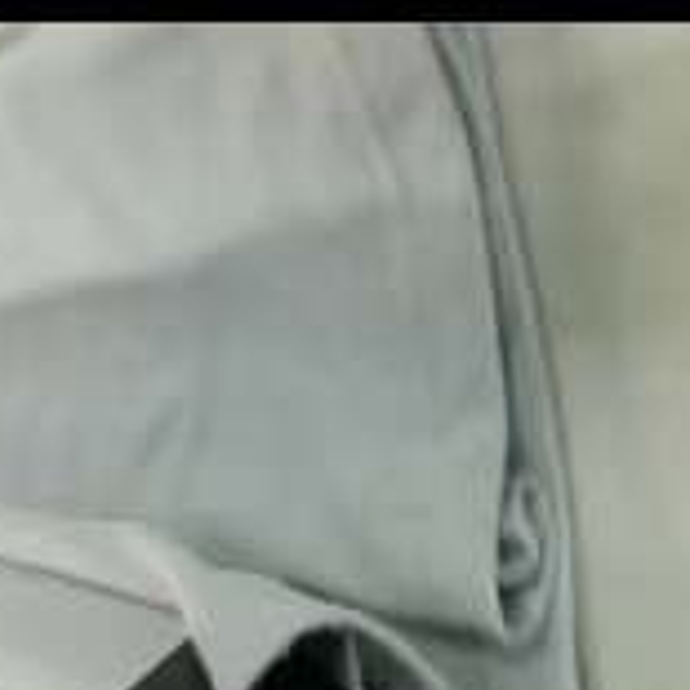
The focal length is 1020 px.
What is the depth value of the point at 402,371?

0.206 m.

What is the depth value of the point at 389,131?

0.198 m.

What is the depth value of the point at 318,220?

0.210 m.

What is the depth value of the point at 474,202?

0.191 m.

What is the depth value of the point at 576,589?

0.192 m.

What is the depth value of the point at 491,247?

0.191 m.

